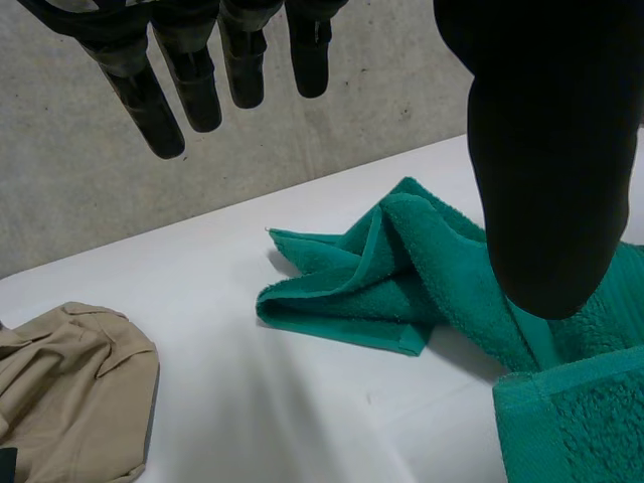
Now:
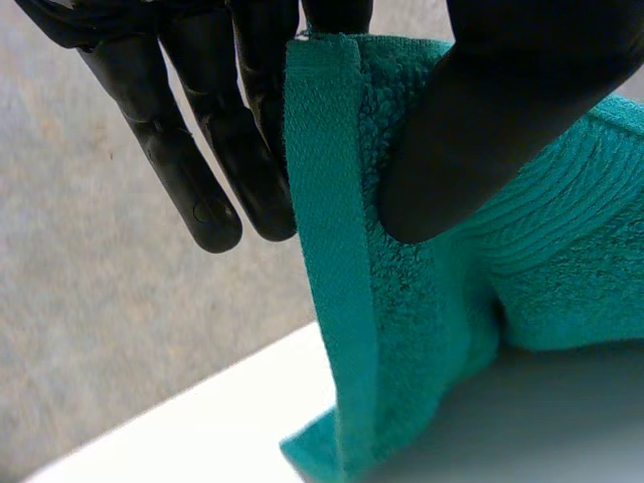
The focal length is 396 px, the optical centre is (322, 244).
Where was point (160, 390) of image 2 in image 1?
[126, 226]
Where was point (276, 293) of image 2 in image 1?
[248, 156]
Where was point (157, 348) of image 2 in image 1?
[126, 186]
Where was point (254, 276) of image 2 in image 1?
[229, 135]
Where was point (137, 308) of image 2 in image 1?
[109, 143]
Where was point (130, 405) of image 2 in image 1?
[97, 233]
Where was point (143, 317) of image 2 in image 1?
[114, 153]
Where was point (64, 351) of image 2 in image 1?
[33, 171]
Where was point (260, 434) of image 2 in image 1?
[215, 270]
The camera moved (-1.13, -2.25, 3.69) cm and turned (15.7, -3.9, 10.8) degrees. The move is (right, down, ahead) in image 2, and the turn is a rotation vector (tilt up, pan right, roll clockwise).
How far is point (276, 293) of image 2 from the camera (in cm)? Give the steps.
Same point in image 1: (248, 156)
Lens distortion: small
With the camera's turn undone = (248, 156) rotated by (-15.7, 3.9, -10.8) degrees = (272, 278)
Shift in y = 278 - 293 = -15 px
Pixels from centre = 278 - 244 = 34 px
Depth = (focal length · move down - pixels from centre · move ahead) / shift = (396 · (-2.25) - 34 · 3.69) / (-15) = (-891 - 125.46) / (-15) = -1016.46 / (-15) = 67.8 cm
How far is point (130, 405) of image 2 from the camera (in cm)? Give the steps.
Same point in image 1: (97, 233)
Lens distortion: small
With the camera's turn undone = (97, 233) rotated by (-15.7, 3.9, -10.8) degrees = (135, 382)
Shift in y = 382 - 405 = -23 px
Pixels from centre = 382 - 244 = 138 px
Depth = (focal length · move down - pixels from centre · move ahead) / shift = (396 · (-2.25) - 138 · 3.69) / (-23) = (-891 - 509.22) / (-23) = -1400.22 / (-23) = 60.9 cm
